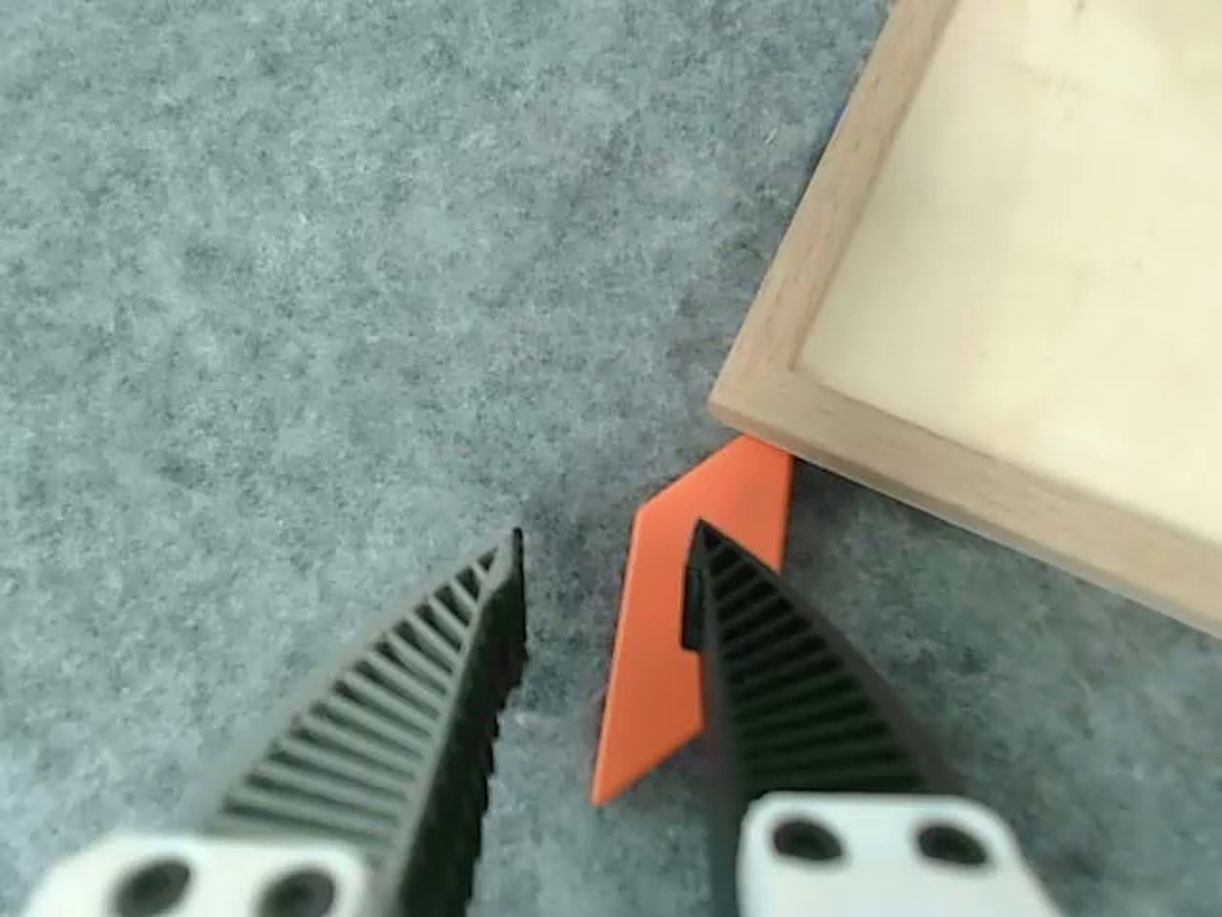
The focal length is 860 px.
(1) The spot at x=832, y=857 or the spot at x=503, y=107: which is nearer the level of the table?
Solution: spot at x=503, y=107
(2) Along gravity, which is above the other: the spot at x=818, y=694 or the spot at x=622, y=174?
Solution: spot at x=818, y=694
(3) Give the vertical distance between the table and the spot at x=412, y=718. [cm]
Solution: 6.1
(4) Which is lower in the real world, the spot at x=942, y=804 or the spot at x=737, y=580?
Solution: spot at x=737, y=580
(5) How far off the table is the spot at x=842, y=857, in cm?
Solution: 7.6
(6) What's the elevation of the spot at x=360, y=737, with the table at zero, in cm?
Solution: 6.4
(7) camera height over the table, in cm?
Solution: 15.5
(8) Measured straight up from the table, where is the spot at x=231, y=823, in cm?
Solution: 7.3
